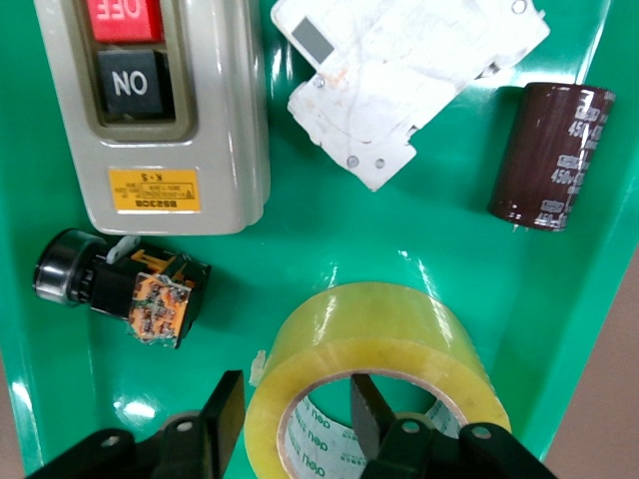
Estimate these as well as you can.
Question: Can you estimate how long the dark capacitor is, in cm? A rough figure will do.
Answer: 5 cm.

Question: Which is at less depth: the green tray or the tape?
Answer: The tape.

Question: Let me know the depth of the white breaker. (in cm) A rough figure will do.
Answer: 12 cm.

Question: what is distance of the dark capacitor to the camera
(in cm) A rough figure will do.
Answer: 14 cm.

